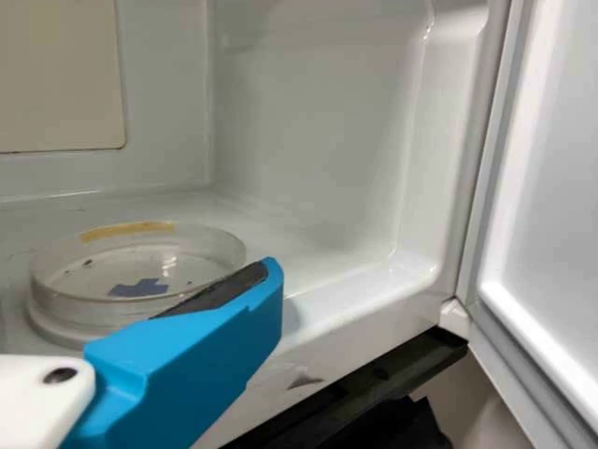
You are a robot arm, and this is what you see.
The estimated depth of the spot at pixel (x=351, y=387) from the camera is 17.2 centimeters.
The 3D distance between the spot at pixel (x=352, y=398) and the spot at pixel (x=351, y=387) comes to 0.5 centimeters.
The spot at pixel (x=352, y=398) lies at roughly 16.9 centimeters from the camera.
